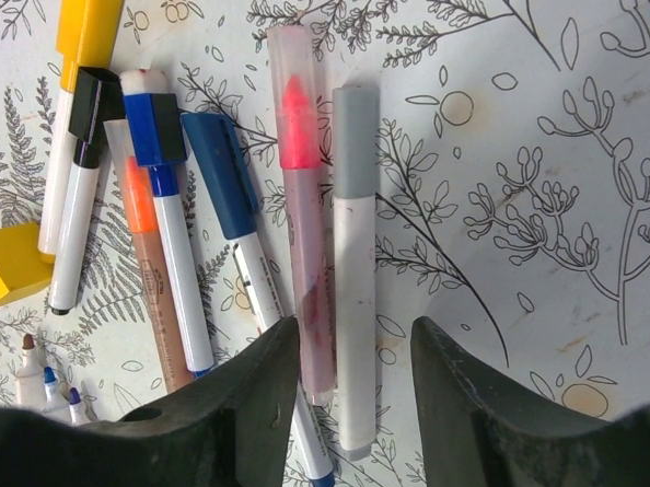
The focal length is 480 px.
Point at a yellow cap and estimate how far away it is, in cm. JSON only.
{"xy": [90, 49], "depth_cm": 15.4}
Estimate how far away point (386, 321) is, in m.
0.156
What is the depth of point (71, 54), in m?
0.154
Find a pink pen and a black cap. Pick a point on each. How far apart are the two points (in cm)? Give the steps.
Pink pen: at (289, 38), depth ≈ 13.3 cm
Black cap: at (99, 95), depth ≈ 15.5 cm
Difference in the image plane ≈ 6.7 cm
Depth difference = 15.5 − 13.3 = 2.2 cm
Straight-line distance = √(difference in the image plane² + depth difference²) = √(6.7² + 2.2²) = 7.1 cm
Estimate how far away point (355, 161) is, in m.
0.138
